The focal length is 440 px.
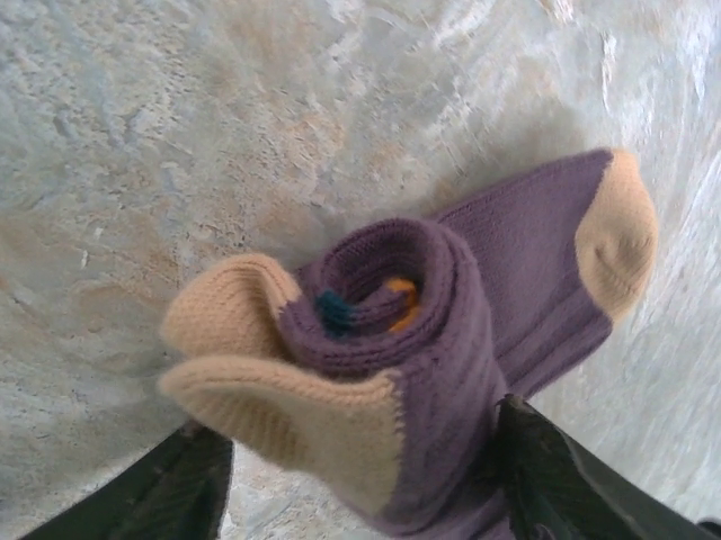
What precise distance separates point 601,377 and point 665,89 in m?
0.13

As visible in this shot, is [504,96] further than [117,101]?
Yes

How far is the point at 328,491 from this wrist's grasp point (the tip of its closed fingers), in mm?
47

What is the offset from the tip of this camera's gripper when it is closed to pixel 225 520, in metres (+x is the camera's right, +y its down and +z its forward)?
(-0.035, 0.030, 0.015)

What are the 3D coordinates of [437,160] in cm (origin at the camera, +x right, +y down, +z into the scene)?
(2.2, -3.1, 12.2)

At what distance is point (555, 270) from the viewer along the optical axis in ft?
0.46

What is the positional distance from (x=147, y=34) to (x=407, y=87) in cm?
6.0

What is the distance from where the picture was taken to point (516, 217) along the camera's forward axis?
0.12 m

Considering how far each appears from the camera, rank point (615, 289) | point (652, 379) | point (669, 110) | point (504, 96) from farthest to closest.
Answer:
1. point (652, 379)
2. point (669, 110)
3. point (615, 289)
4. point (504, 96)

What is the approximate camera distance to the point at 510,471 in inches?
3.49

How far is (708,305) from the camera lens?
0.877ft

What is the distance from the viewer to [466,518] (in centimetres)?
9.8

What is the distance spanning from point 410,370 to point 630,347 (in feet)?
0.64

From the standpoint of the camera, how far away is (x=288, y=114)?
9.6cm

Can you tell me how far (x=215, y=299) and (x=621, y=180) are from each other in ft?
0.42

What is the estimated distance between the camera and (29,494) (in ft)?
0.28

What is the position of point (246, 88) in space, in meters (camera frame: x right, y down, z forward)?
(-0.023, -0.038, 0.090)

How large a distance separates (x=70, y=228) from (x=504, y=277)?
10.7cm

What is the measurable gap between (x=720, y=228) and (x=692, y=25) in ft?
0.41

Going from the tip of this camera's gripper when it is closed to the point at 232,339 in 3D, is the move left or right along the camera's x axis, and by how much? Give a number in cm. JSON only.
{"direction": "left", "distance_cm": 2.3}

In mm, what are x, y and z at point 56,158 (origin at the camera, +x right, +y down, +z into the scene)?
(-52, -20, 75)

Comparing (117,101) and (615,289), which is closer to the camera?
(117,101)

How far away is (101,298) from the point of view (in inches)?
3.31

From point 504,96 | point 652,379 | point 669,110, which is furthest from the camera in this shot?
point 652,379

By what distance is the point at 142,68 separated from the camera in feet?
0.26

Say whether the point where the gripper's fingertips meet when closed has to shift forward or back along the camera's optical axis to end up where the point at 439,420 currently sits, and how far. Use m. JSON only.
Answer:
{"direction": "back", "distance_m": 0.019}
